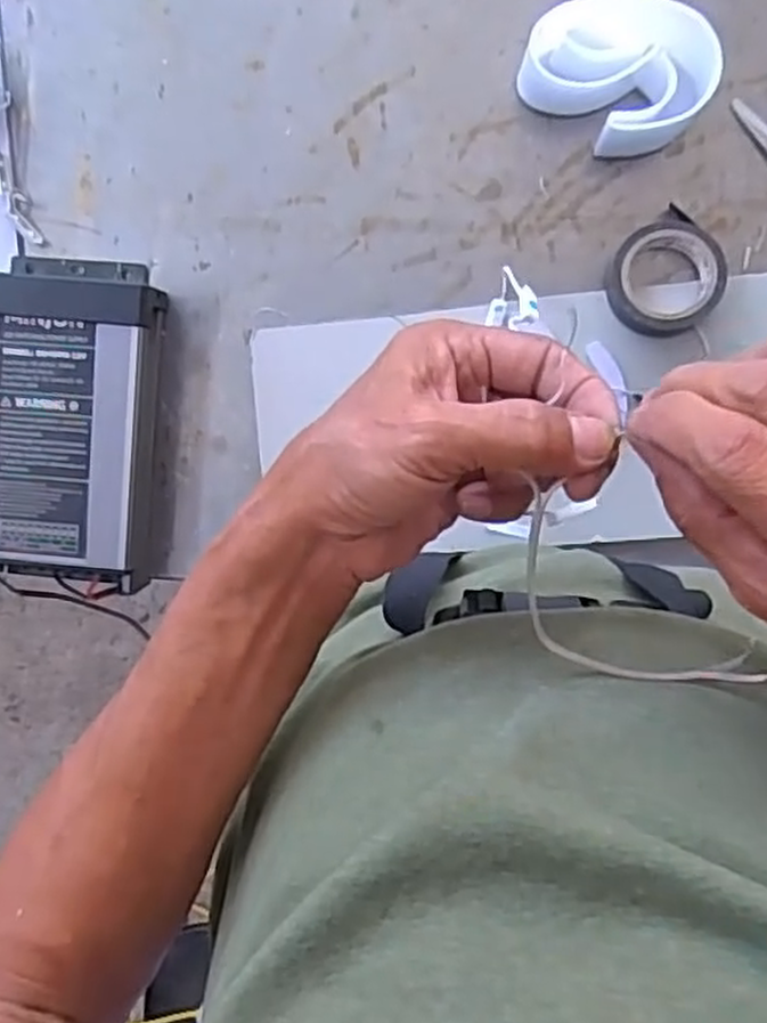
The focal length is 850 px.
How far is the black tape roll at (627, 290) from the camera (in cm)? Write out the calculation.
Edges: (620, 322), (709, 234)
True span ~ 6.7 cm
Apparent span = sqrt((709 - 620)**2 + (322 - 234)**2) = 125 px
Distance = focal length * true span / apparent span = 850 * 6.7 / 125 = 45.6 cm
